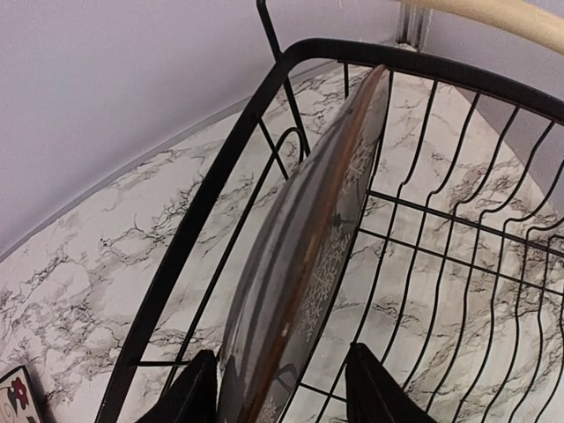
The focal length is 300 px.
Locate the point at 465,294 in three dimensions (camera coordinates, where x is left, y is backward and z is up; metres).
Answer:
(-0.166, -0.221, -0.074)

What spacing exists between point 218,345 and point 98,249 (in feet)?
0.610

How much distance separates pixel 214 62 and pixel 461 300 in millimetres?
344

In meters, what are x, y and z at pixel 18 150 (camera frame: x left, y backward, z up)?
(0.301, -0.265, 0.070)

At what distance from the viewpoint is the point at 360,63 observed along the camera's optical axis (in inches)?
5.98

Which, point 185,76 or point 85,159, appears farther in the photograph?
point 85,159

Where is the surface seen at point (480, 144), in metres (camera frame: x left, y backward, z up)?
(-0.225, -0.273, 0.071)

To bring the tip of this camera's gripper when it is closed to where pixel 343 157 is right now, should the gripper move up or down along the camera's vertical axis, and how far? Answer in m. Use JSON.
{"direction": "up", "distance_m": 0.062}

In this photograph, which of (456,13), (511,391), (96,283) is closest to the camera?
(456,13)

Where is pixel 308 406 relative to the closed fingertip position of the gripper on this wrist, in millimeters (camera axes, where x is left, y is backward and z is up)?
(-27, -120, -111)

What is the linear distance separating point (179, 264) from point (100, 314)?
23.5cm

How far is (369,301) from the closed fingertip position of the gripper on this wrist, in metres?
0.166

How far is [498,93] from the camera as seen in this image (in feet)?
0.406

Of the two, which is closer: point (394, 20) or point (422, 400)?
point (422, 400)

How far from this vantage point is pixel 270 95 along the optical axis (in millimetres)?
151

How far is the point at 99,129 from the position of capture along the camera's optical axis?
306 millimetres

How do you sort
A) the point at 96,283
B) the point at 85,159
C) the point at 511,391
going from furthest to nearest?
the point at 85,159, the point at 96,283, the point at 511,391

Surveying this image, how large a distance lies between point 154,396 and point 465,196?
35.7 centimetres

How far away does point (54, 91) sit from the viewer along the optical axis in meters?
0.240

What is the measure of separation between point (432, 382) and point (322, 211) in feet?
0.783

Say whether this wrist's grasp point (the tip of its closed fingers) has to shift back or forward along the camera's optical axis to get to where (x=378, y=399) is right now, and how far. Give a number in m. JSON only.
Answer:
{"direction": "back", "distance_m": 0.033}

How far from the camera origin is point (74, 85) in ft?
0.815

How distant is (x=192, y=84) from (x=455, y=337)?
1.209ft

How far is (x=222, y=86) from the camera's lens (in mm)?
339

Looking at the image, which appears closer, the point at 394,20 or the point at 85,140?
the point at 85,140

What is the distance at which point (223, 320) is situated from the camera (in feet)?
0.842

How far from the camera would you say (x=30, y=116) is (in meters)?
0.244
